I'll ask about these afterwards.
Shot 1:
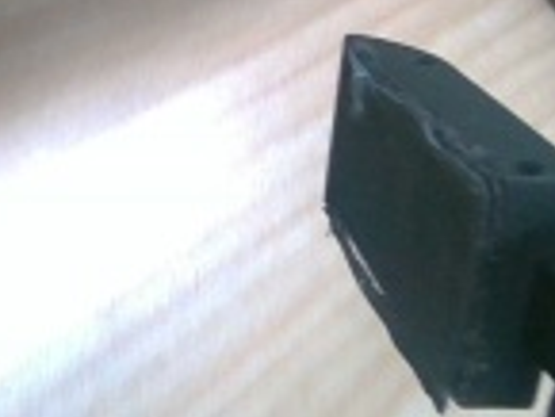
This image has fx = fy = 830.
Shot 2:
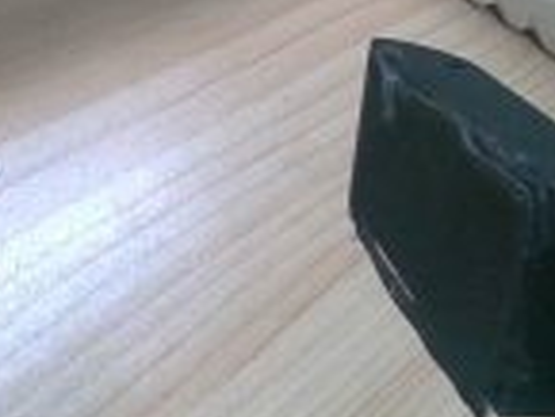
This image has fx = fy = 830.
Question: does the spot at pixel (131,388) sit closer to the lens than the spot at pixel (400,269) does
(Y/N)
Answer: N

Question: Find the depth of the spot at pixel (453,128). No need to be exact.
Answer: ~9 centimeters

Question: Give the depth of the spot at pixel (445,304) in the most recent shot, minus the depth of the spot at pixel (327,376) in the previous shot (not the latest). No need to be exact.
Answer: -6 centimeters

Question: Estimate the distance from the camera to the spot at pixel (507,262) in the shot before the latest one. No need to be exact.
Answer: ~9 centimeters

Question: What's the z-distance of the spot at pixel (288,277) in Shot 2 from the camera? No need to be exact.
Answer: ~22 centimeters

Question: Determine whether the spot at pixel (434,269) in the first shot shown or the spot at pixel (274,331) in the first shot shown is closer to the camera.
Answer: the spot at pixel (434,269) in the first shot shown

